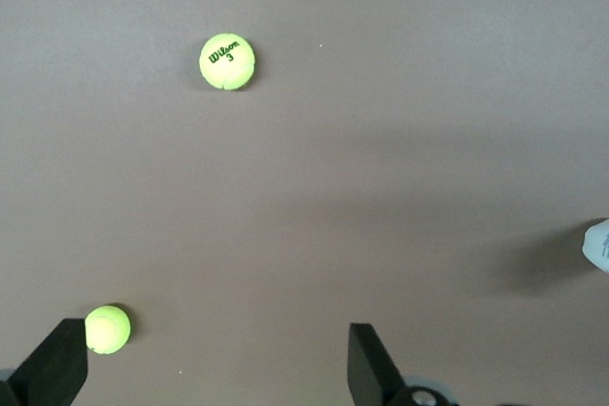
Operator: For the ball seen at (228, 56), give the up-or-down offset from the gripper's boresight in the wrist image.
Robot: A correction of 0.176 m up.
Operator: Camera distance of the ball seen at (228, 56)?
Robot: Approximately 0.532 m.
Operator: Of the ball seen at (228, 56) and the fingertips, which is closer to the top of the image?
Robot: The ball seen at (228, 56) is nearer the top of the image than the fingertips.
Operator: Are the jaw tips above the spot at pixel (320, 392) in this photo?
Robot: Yes.
